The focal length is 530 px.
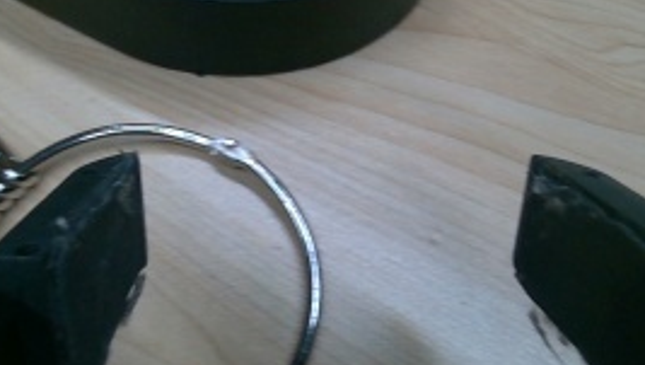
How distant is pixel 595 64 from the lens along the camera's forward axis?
18.2 centimetres

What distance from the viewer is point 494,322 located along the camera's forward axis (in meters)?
0.14

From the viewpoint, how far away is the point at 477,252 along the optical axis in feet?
0.48

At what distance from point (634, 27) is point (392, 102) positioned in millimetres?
99

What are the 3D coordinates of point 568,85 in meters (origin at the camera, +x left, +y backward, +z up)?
(-0.080, -0.176, 0.032)

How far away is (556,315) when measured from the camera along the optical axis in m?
0.09

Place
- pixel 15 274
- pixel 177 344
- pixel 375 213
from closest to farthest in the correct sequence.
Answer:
pixel 15 274 → pixel 177 344 → pixel 375 213

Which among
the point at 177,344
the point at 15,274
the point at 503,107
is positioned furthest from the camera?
the point at 503,107

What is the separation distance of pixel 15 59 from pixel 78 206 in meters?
0.12

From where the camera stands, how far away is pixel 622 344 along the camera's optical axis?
7.5 cm

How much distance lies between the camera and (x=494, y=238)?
14.8cm

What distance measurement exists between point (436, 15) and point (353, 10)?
0.149ft

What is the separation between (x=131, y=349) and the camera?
0.403 feet

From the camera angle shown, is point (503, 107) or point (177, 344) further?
point (503, 107)

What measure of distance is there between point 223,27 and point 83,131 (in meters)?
0.05

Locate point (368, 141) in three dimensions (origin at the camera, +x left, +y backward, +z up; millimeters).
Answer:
(-13, -157, 12)

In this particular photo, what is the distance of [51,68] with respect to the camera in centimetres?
15.6

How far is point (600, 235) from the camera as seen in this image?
78mm

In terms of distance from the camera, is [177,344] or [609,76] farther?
[609,76]

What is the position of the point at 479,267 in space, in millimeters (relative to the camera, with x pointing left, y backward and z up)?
(-42, -144, -22)

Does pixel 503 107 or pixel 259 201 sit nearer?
pixel 259 201

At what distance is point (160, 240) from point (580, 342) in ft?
0.32

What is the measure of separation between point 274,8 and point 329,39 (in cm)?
2.5
